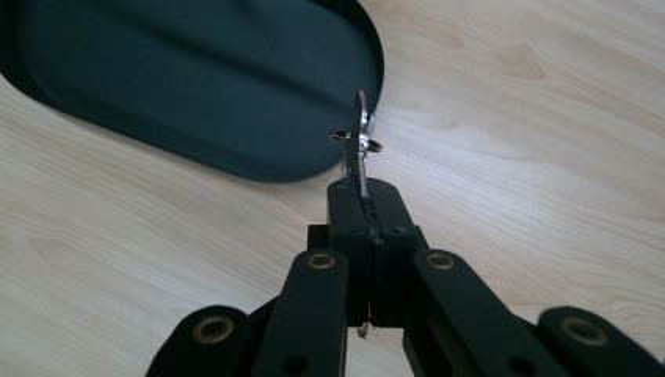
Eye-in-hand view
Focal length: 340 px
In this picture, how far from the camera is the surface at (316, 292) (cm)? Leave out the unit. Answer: 6.3
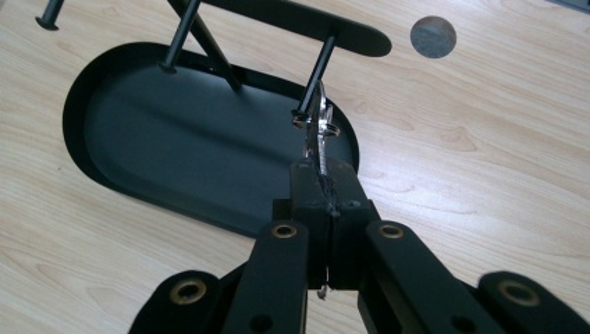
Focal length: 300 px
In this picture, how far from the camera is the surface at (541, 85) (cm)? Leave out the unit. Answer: 31.5
